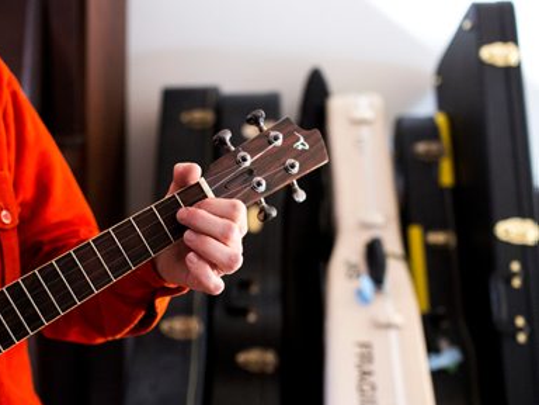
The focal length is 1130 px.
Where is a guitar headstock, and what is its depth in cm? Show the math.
Pixel: (265, 162)
Endpoints: (209, 184), (323, 141)
Span in the image = √((323 - 209)² + (184 - 141)²) = 122 px
True span ≈ 10.2 cm
Depth = focal length · true span / span in the image = 1130 · 10.2 / 122 = 94.5 cm
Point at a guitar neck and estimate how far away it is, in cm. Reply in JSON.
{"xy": [84, 272], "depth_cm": 95.5}
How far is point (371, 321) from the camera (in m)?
1.507
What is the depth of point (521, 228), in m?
1.463
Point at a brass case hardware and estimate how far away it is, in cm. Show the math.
Pixel: (181, 326)
Endpoints: (159, 326), (202, 328)
Span in the image = √((202 - 159)² + (328 - 326)²) = 43 px
True span ≈ 6.2 cm
Depth = focal length · true span / span in the image = 1130 · 6.2 / 43 = 162.9 cm
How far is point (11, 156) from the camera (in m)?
1.057
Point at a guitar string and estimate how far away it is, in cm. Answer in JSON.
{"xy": [91, 273], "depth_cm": 95.4}
